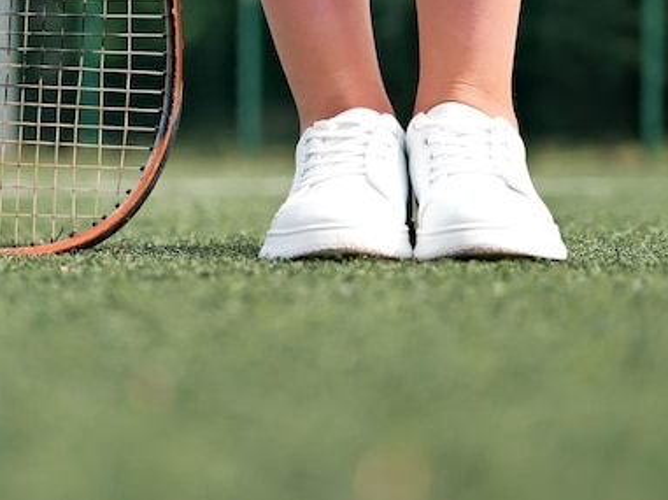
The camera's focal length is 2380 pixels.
How broad is the white sneaker at <476, 188>?
Answer: 0.09m
What's the as-the-crow-flies distance from the shoe sole at <335, 244> to the white sneaker at <476, 188>?
Answer: 0.09m
Estimate the camera's range to the shoe sole at <335, 244>.
Answer: 1.47m
